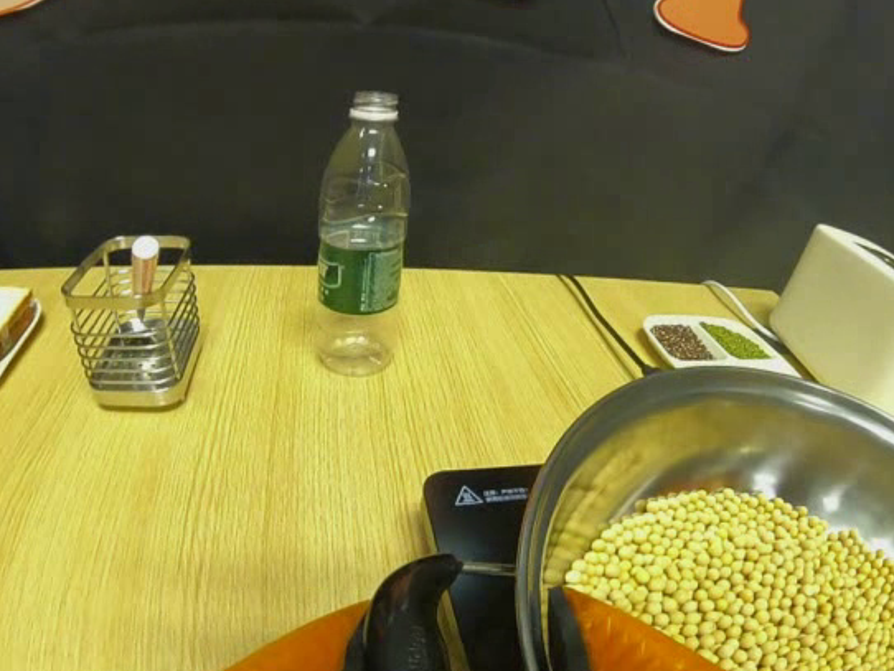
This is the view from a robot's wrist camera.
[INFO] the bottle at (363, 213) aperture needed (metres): 0.060
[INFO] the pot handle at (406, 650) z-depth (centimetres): 10.7
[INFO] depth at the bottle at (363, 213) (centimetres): 34.1
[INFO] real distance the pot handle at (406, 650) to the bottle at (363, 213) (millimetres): 303
